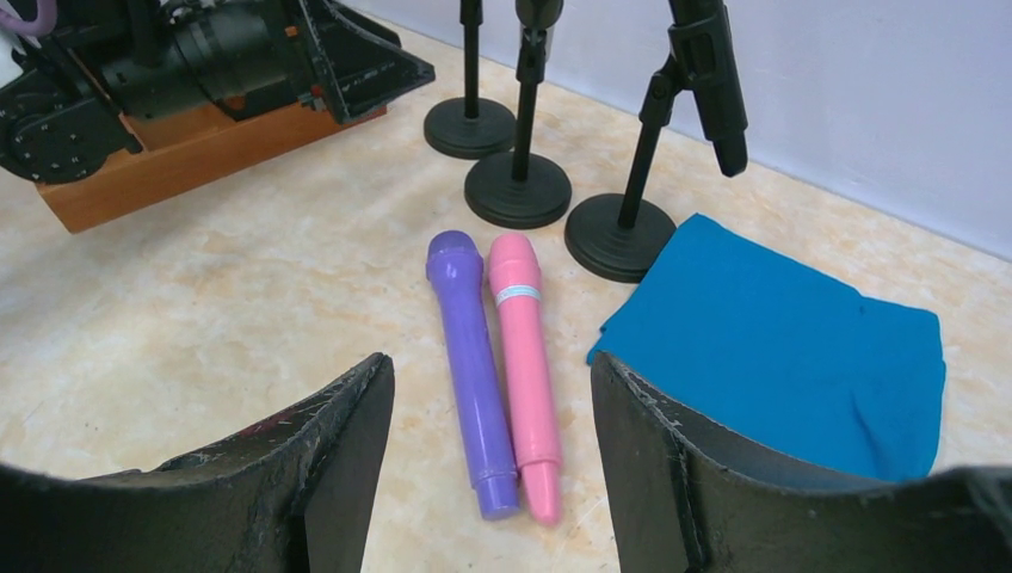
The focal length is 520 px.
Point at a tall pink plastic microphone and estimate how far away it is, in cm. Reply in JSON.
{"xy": [514, 271], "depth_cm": 42.2}
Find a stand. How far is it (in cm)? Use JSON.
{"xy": [469, 122], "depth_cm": 59.8}
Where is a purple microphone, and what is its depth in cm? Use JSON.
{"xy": [455, 269], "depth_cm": 41.7}
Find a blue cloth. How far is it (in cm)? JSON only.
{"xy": [802, 361], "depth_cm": 41.1}
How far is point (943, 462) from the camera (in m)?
0.381
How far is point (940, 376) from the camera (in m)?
0.393
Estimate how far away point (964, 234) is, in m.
0.569
